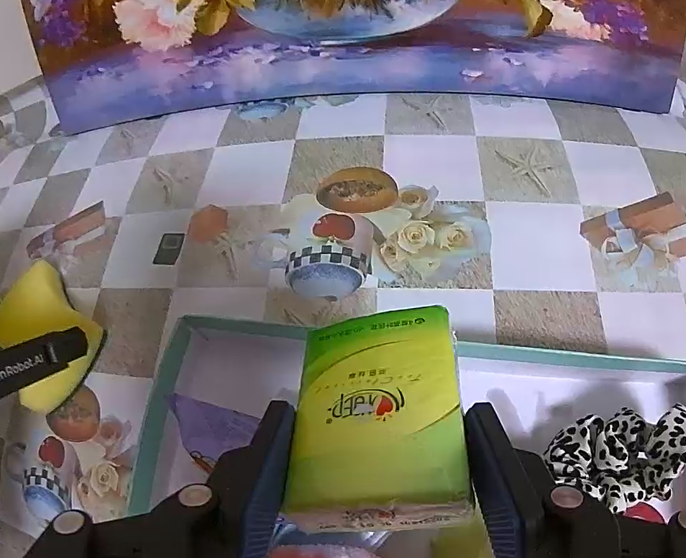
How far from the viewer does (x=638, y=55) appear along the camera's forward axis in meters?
0.27

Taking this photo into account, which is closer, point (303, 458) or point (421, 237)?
point (303, 458)

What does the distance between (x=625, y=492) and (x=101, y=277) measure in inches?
13.62

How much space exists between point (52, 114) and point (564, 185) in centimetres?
53.2

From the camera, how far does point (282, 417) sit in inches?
4.12

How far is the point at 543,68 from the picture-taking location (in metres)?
0.29

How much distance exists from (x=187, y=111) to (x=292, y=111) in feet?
0.35

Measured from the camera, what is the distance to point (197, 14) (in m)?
0.30

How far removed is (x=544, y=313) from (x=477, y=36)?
0.21m

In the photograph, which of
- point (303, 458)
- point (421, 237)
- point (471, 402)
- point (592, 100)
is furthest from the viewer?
point (592, 100)

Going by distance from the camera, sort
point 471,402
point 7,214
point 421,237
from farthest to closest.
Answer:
point 7,214 → point 421,237 → point 471,402

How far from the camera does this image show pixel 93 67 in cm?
33.3

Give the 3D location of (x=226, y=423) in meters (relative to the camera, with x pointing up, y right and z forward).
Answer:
(-0.062, -0.051, 0.180)

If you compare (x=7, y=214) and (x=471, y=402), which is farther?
(x=7, y=214)

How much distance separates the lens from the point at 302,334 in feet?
0.73

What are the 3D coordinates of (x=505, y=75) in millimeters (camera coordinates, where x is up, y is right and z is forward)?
(163, 126, 307)

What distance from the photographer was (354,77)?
32.8cm

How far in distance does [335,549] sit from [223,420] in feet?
0.24

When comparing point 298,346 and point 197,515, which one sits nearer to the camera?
point 197,515

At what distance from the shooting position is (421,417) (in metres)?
0.10

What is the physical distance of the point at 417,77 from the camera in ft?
1.05

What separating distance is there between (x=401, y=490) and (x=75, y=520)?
0.07 meters

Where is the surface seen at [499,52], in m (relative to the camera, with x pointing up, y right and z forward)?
(0.177, 0.117, 0.294)
